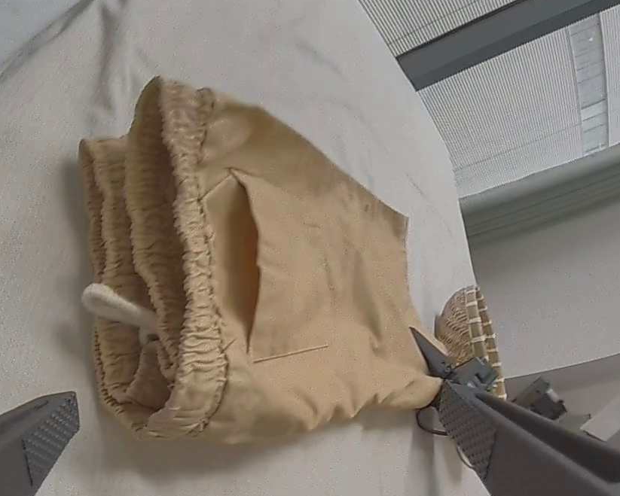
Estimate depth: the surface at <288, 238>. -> The depth is 0.262 metres.
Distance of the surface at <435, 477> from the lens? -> The depth is 0.501 metres.
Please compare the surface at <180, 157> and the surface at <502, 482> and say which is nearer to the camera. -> Looks like the surface at <502, 482>.
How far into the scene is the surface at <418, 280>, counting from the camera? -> Looks like 0.634 metres.
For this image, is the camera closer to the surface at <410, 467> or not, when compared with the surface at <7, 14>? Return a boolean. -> false
